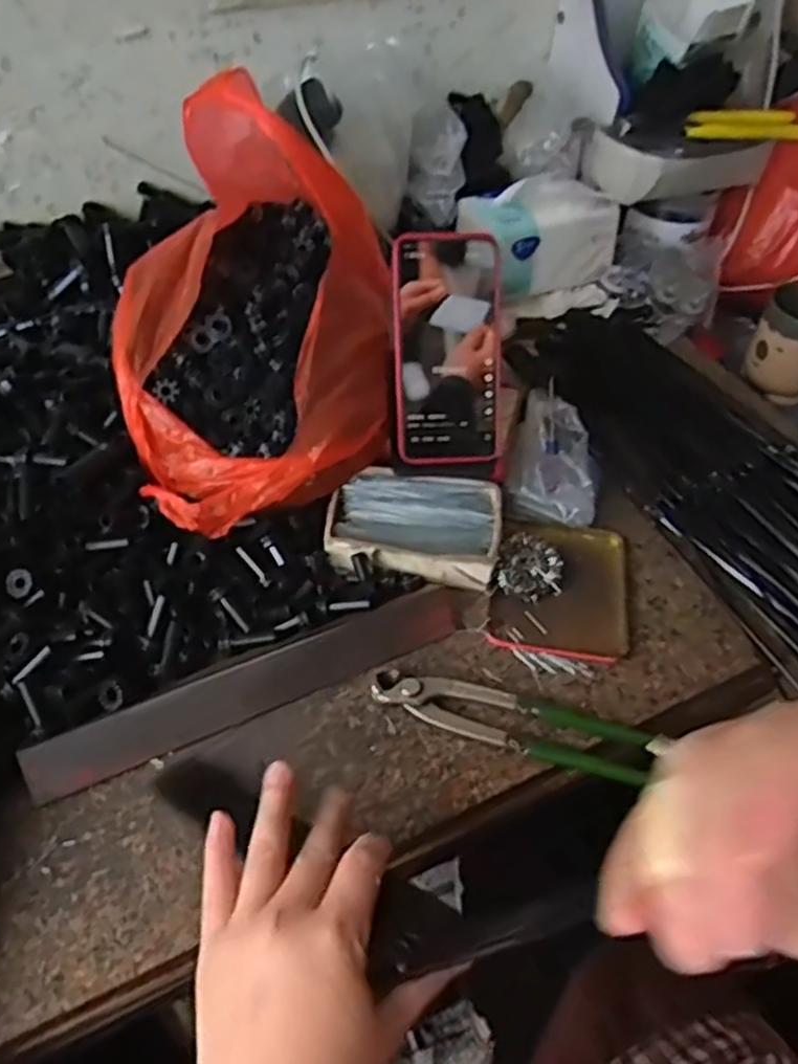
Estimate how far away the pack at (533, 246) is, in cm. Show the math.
Opposite edges: (456, 227), (619, 227)
Actual size across the line of sight ≈ 16.7 cm
Size in the image = 619 - 456 = 163 px
Focal length ≈ 770 px
Depth = focal length * actual size / size in the image = 770 * 16.7 / 163 = 78.9 cm
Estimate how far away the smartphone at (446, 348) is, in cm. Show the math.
Opposite edges: (444, 231), (443, 467)
Actual size across the line of sight ≈ 17.5 cm
Size in the image = sqrt((444 - 443)^2 + (467 - 231)^2) = 236 px
Depth = focal length * actual size / size in the image = 770 * 17.5 / 236 = 57.1 cm
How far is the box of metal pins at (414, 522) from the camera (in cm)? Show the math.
Opposite edges: (327, 513), (501, 539)
Actual size across the line of sight ≈ 13.5 cm
Size in the image = sqrt((501 - 327)^2 + (539 - 513)^2) = 176 px
Depth = focal length * actual size / size in the image = 770 * 13.5 / 176 = 59.1 cm
